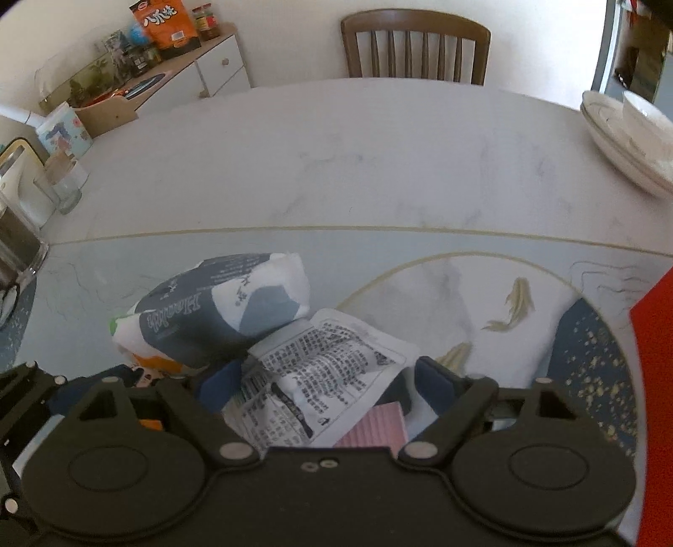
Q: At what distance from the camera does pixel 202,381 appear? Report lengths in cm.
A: 10.0 centimetres
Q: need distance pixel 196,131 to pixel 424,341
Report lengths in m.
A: 0.402 metres
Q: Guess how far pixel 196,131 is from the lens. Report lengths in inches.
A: 14.8 inches
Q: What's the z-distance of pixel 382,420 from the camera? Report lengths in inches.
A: 6.1 inches
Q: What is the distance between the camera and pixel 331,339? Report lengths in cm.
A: 16.6 centimetres
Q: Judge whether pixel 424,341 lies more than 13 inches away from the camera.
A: no
